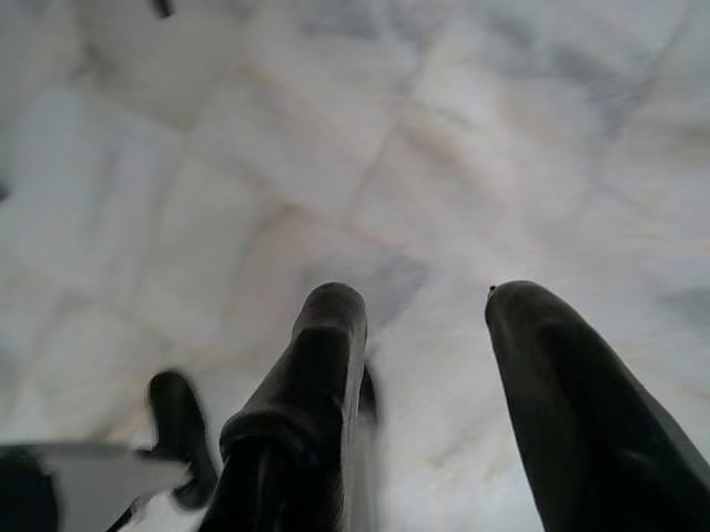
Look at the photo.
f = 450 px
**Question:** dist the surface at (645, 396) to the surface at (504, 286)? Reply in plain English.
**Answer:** The straight-line distance between the surface at (645, 396) and the surface at (504, 286) is 3.9 cm.

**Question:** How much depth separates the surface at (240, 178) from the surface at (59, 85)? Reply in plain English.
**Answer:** The surface at (59, 85) sits deeper in the scene than the surface at (240, 178), by 21.5 cm.

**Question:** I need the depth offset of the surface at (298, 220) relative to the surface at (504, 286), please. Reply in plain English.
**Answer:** The surface at (298, 220) is farther from the camera than the surface at (504, 286) by 52.0 cm.

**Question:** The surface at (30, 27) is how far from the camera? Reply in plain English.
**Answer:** The range from the camera to the surface at (30, 27) is 88.2 cm.

